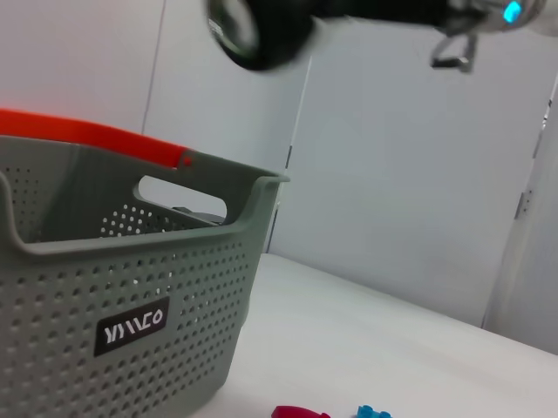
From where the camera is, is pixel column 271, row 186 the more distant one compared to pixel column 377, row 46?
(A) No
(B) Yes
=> A
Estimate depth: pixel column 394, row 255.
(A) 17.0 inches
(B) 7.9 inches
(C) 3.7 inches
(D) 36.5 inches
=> D
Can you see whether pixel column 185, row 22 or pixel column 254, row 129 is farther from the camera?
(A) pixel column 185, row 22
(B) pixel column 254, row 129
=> B
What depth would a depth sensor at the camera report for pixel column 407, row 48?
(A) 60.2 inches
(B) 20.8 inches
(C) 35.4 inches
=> C
